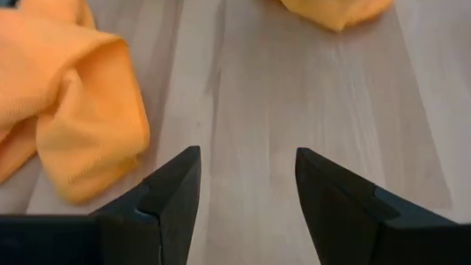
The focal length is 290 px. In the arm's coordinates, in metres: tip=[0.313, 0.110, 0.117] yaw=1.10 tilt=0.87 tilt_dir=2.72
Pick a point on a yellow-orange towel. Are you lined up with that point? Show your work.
Yellow-orange towel: at (42, 94)
Where the gripper would land if lowered vertically: (247, 212)
Offset right in the image ≈ -0.147 m
Offset up in the image ≈ 0.073 m
Image right, in the arm's axes = (cos(yaw), sin(yaw)) = (cos(1.10), sin(1.10)) = (0.454, 0.891)
Image up, in the arm's axes = (-sin(yaw), cos(yaw)) = (-0.891, 0.454)
Move = offset right × image right + offset up × image up = -0.147 × (0.454, 0.891) + 0.073 × (-0.891, 0.454) = (-0.132, -0.098) m
New position = tip + move = (0.313, 0.110) + (-0.132, -0.098) = (0.181, 0.012) m
Length of the move = √((-0.132)² + (-0.098)²) = 0.164 m
Lined up (within 0.02 m)? 0.164 ≥ 0.02, so no
